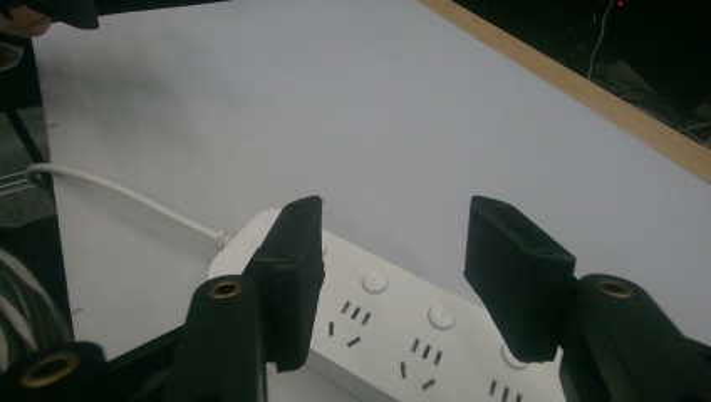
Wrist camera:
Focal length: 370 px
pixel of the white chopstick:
White chopstick not found
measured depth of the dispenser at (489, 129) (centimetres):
Not in this picture
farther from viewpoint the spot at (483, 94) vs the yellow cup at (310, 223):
Yellow cup not found
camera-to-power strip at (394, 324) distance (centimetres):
19.5
